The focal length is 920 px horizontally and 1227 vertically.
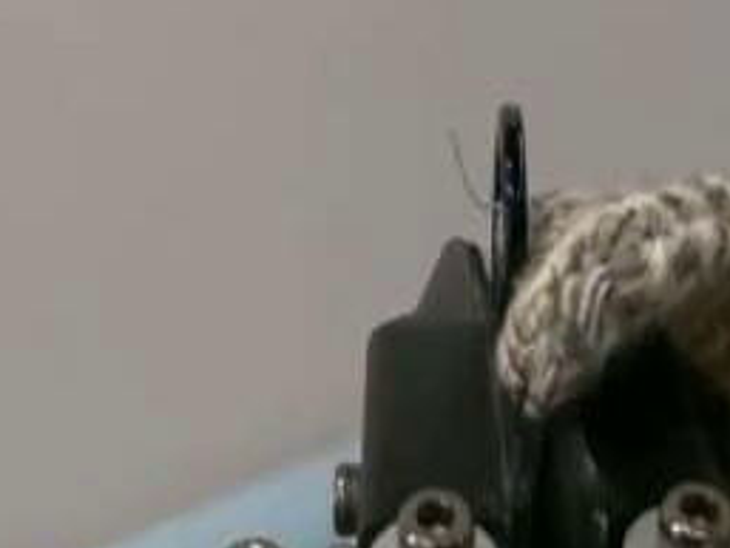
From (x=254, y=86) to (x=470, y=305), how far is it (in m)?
0.667

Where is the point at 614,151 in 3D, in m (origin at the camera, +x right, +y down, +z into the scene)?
(0.212, -0.078, 0.778)

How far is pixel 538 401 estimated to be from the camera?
0.352ft

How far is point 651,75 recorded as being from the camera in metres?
0.768

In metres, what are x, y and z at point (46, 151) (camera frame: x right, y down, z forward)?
(-0.262, -0.075, 0.779)

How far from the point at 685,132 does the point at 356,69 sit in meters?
0.282

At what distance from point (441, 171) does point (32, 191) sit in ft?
1.121

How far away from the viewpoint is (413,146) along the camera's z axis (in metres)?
0.779

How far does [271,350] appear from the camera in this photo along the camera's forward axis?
80.8cm

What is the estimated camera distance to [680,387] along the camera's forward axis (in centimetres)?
10.6

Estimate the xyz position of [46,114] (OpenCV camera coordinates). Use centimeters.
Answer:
(-26.0, -9.7, 77.3)

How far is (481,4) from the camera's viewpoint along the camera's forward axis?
0.759 meters

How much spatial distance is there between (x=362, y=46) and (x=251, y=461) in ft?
0.892

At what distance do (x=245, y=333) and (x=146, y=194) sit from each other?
12.1 cm

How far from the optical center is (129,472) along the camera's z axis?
0.793m

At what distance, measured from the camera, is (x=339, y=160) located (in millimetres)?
781

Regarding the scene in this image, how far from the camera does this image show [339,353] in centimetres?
80.5
